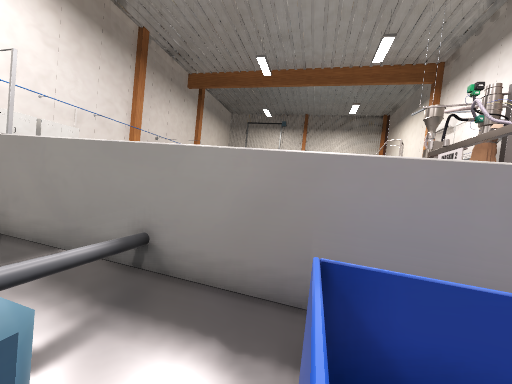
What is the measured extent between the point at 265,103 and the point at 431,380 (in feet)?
51.078

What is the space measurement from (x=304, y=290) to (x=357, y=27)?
954.9 centimetres

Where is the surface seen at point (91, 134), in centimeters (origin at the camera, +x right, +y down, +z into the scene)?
(-539.7, -188.6, 699.0)

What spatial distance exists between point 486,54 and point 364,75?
3762 millimetres

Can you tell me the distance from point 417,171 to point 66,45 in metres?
9.075

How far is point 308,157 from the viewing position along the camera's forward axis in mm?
212

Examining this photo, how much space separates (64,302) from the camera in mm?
188

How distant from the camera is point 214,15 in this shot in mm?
7212

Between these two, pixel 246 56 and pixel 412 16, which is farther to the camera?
pixel 246 56

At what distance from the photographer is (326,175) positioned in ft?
0.681

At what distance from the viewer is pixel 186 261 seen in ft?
0.817

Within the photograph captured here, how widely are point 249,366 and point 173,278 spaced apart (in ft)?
0.479

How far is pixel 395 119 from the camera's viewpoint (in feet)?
43.876

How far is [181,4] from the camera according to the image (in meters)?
6.972

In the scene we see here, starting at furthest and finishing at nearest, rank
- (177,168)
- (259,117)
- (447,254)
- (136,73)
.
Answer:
1. (259,117)
2. (136,73)
3. (177,168)
4. (447,254)

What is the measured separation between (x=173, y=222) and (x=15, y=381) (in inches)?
7.69

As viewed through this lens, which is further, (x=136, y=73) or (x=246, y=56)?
(x=246, y=56)

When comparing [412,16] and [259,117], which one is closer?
[412,16]

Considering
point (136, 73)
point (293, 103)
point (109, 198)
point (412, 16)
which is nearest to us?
point (109, 198)

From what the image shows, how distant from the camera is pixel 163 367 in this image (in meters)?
0.135

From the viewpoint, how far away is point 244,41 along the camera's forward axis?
27.756 feet

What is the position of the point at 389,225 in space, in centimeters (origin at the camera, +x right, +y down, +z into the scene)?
(12.1, 3.0, 19.3)

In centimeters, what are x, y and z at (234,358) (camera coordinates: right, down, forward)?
(-1.5, 11.5, 14.7)
